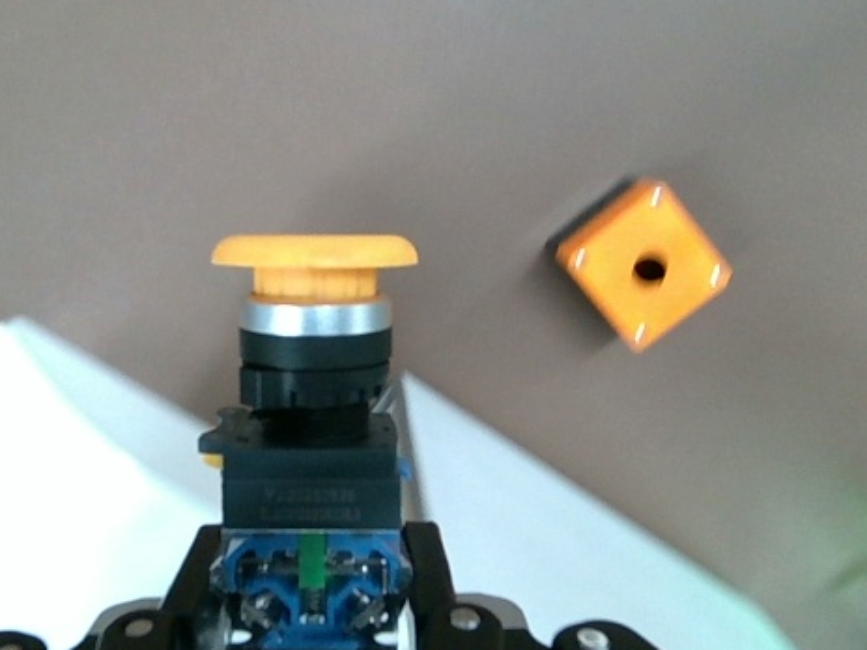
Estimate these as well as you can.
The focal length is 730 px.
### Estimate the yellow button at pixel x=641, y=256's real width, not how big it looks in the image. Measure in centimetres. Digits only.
7.8

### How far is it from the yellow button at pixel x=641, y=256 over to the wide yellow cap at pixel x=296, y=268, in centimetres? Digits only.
36.0

